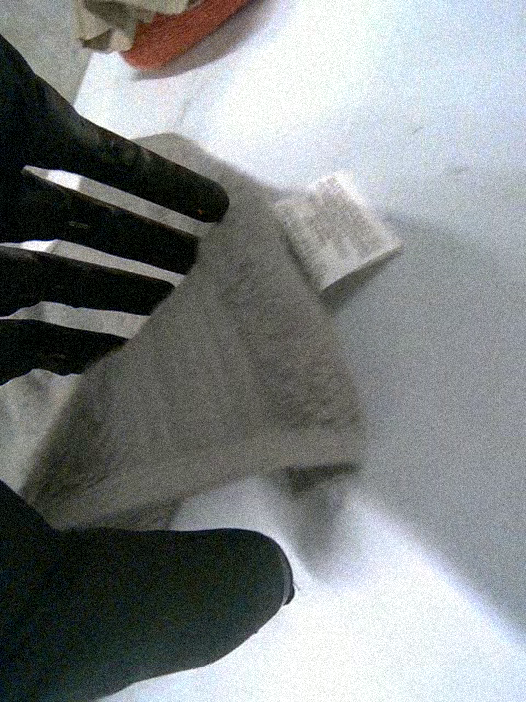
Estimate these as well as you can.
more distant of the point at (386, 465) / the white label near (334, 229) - The white label near (334, 229).
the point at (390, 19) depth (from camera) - 15.6 centimeters.
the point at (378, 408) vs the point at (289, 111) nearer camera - The point at (378, 408).
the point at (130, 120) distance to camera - 34.7 centimeters.
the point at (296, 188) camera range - 17.2 centimeters.
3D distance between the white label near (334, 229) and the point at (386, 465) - 7.7 centimeters.
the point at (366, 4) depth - 16.8 centimeters.
